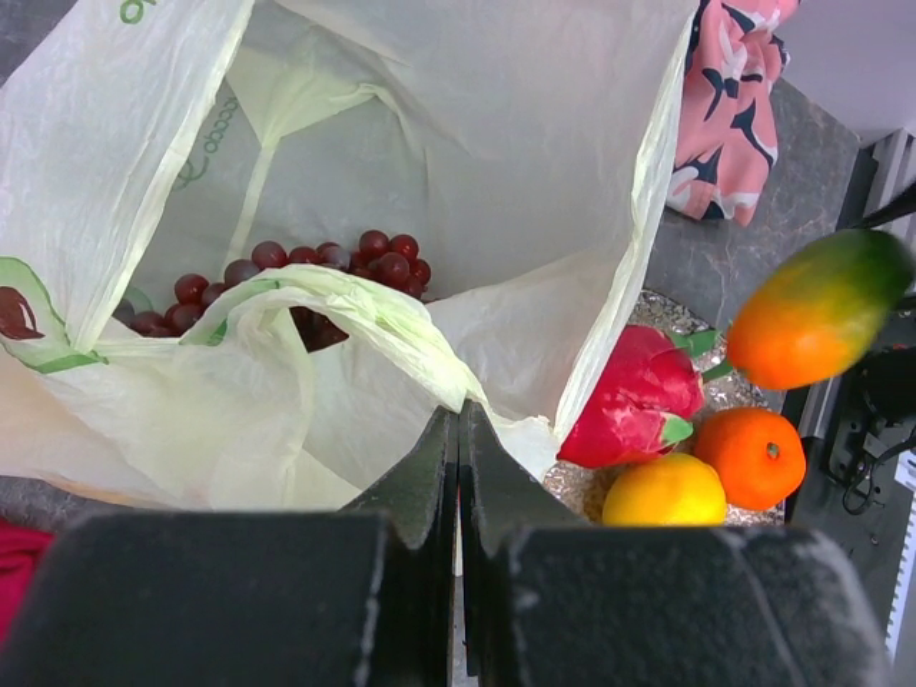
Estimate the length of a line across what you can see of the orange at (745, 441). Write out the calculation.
Real span ≈ 7.0 cm
Endpoints: (724, 411), (784, 498)
Span in the image = √((784 − 724)² + (498 − 411)²) = 106 px
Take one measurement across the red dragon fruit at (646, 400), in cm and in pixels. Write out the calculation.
Real span ≈ 8.2 cm
Endpoints: (613, 464), (676, 345)
Span in the image = √((676 − 613)² + (464 − 345)²) = 135 px
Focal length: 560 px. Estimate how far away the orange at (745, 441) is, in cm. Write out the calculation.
Depth = focal length × real span ÷ span in the image = 560 × 7.0 ÷ 106 = 37.0 cm
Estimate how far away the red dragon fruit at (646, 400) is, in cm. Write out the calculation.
Depth = focal length × real span ÷ span in the image = 560 × 8.2 ÷ 135 = 34.0 cm
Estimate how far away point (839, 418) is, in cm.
48.4
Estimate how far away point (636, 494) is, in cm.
35.9
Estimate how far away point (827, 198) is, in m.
0.554
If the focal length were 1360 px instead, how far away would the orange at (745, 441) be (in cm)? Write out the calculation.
Depth = focal length × real span ÷ span in the image = 1360 × 7.0 ÷ 106 = 89.8 cm
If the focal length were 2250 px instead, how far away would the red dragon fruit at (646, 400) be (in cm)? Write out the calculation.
Depth = focal length × real span ÷ span in the image = 2250 × 8.2 ÷ 135 = 136.7 cm
